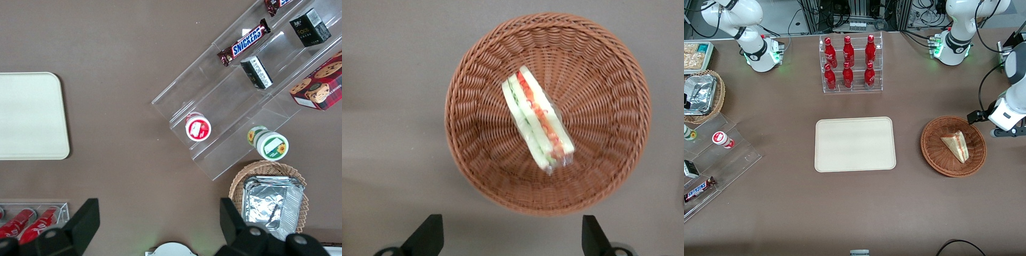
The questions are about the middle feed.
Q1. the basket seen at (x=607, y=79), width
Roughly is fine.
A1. around 29 cm

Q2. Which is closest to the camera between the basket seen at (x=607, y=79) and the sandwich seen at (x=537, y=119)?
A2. the sandwich

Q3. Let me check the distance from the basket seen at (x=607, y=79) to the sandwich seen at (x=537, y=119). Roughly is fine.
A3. around 14 cm

